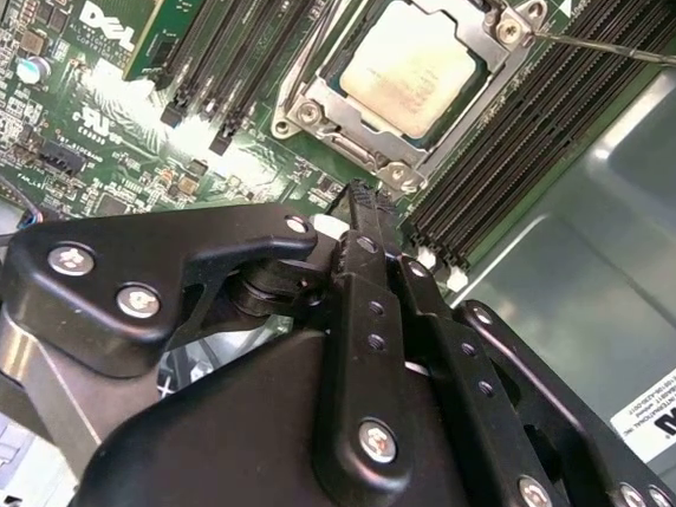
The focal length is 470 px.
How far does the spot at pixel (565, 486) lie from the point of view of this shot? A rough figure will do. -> 9 cm
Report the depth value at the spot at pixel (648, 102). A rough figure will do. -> 20 cm
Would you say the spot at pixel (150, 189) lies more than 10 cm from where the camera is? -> yes
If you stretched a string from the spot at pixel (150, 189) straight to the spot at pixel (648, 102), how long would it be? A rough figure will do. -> 22 cm
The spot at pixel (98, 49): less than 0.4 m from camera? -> yes
